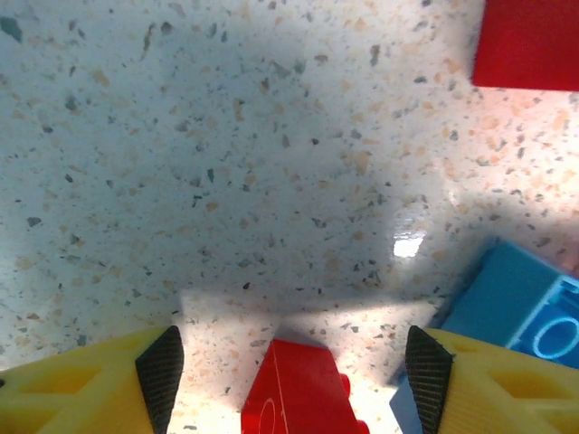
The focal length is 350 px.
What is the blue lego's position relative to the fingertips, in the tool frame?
right: 0.055 m; up: 0.014 m; back: 0.001 m
